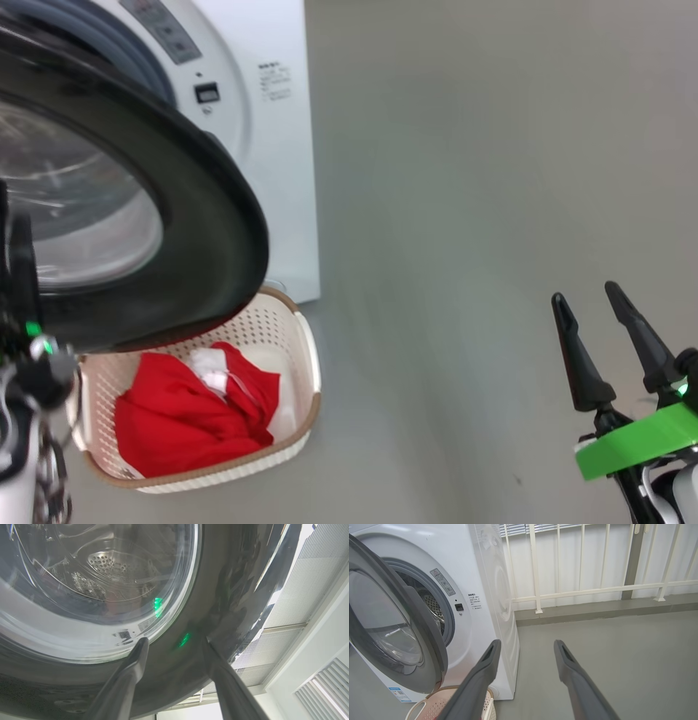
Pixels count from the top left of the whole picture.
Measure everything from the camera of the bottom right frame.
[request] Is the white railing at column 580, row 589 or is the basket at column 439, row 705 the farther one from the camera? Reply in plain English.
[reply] The white railing is the more distant one.
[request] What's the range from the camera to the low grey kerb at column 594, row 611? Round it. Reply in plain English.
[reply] Roughly 120cm from the viewpoint.
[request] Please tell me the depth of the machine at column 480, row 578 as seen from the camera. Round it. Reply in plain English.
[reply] Somewhere near 35cm.
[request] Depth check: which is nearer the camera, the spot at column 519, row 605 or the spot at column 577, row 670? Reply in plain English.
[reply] The spot at column 577, row 670 is the nearer one.
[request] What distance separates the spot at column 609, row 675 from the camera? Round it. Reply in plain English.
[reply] Close to 65cm.
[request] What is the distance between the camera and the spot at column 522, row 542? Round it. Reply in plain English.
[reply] Somewhere near 118cm.
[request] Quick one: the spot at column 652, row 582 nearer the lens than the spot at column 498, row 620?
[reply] no
